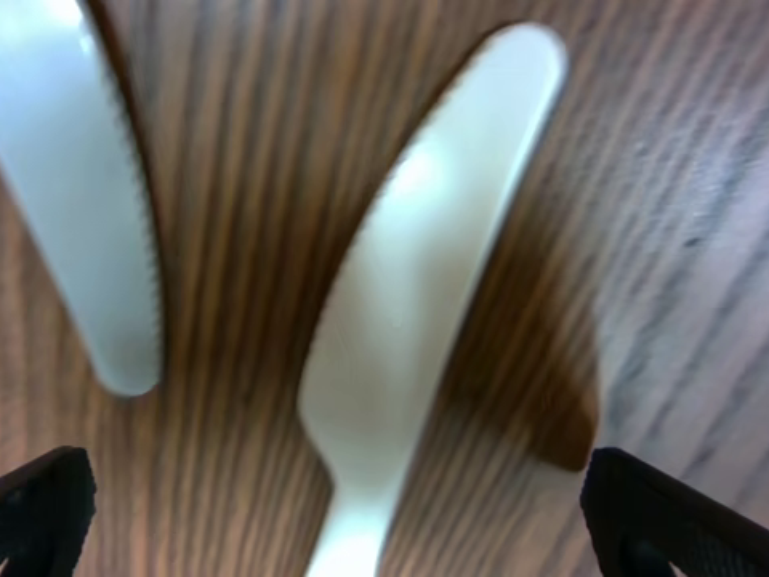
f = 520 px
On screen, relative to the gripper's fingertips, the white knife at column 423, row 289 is higher.
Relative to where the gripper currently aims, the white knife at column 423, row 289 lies 0.6 in to the right and 1.3 in up.
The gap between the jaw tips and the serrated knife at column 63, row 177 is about 2.7 in.
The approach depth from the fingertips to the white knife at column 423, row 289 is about 0.3 in.
